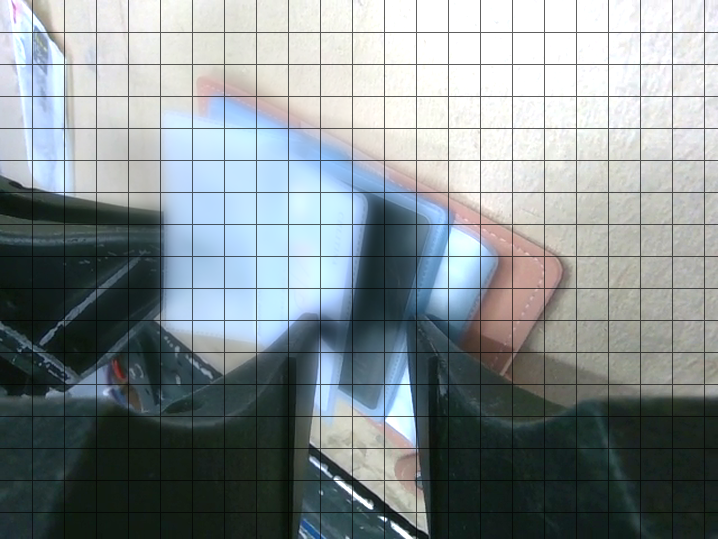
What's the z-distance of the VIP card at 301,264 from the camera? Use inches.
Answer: 5.9 inches.
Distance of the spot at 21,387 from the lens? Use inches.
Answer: 6.5 inches.
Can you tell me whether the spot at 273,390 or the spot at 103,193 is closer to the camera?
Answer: The spot at 273,390.
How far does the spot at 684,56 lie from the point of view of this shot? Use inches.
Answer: 3.4 inches.
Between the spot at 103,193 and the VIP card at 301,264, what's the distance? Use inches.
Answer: 9.5 inches.
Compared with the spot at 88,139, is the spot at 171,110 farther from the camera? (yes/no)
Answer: No.
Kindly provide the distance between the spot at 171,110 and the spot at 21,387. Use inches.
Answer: 5.4 inches.
